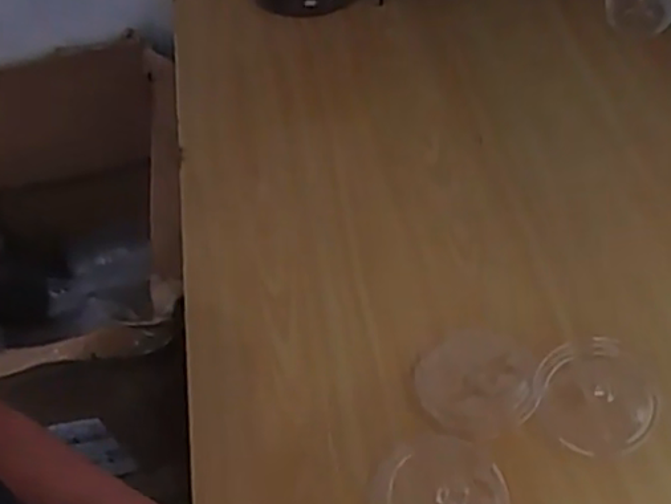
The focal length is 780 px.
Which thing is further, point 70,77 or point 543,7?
point 70,77

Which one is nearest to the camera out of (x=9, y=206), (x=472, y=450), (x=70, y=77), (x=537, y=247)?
(x=472, y=450)

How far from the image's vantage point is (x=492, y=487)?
1.725 feet

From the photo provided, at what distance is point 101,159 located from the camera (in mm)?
1137

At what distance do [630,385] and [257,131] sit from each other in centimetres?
47.4

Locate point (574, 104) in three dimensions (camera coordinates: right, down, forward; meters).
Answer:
(0.243, -0.148, 0.787)

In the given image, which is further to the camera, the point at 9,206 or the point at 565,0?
the point at 9,206

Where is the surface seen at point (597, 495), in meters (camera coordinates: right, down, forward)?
(0.181, 0.169, 0.518)

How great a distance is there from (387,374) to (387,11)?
50.1 centimetres

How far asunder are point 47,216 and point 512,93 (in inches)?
27.97

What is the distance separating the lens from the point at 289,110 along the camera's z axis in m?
0.87

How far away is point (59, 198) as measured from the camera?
1.16 meters

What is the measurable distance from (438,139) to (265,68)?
0.24m

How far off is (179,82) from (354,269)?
1.169ft

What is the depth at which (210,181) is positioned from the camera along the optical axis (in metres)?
0.81

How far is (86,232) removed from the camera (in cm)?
119.0

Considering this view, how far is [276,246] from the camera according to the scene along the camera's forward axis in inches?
28.92

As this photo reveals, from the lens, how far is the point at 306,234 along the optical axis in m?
0.74

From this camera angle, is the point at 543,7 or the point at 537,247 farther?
the point at 543,7

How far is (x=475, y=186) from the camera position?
0.74 m

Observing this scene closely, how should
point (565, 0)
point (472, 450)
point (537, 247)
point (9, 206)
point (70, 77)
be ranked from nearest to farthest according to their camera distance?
point (472, 450) → point (537, 247) → point (565, 0) → point (70, 77) → point (9, 206)

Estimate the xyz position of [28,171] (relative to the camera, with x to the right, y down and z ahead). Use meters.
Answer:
(-0.429, -0.109, 1.135)

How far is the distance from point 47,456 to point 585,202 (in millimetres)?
511
